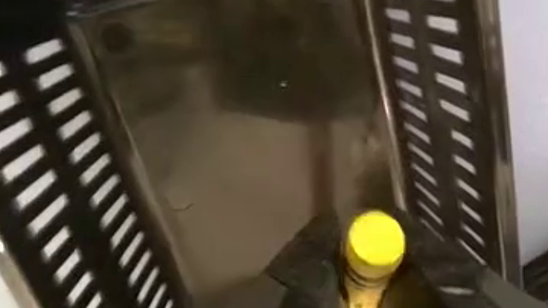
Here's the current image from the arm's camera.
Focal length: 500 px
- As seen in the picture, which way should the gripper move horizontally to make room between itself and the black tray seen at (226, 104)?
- Right.
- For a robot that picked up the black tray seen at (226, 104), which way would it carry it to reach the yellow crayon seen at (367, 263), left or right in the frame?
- Right.
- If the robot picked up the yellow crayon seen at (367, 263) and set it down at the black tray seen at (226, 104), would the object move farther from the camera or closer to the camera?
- Farther.
